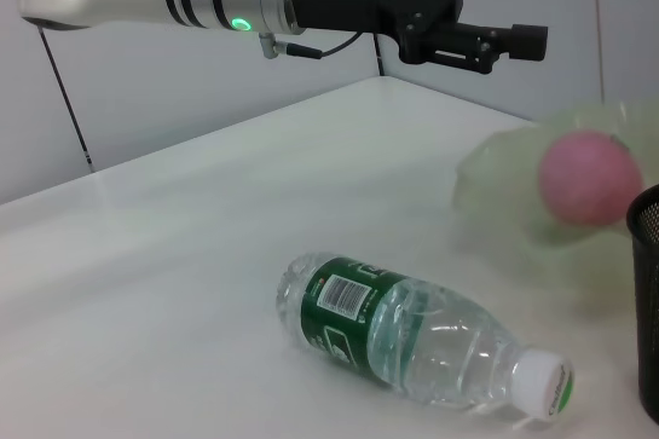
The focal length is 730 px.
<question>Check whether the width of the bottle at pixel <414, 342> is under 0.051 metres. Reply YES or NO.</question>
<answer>NO</answer>
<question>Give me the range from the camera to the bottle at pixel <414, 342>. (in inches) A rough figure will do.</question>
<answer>15 inches</answer>
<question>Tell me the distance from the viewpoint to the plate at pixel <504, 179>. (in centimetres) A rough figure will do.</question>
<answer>56 centimetres</answer>
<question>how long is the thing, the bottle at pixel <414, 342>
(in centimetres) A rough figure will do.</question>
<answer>19 centimetres</answer>
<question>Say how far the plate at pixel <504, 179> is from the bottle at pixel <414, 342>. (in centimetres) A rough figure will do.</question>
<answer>22 centimetres</answer>
